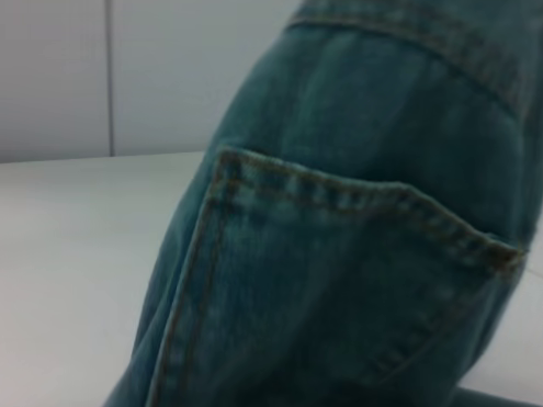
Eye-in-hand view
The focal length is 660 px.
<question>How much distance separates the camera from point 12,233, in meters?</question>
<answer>0.534 meters</answer>
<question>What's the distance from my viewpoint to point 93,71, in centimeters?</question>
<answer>71.2 centimeters</answer>
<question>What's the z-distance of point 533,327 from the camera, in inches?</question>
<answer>16.5 inches</answer>
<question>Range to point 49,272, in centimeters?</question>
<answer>46.6 centimeters</answer>
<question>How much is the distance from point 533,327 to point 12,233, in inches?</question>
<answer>15.4 inches</answer>
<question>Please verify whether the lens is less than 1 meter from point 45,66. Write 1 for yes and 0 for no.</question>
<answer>1</answer>
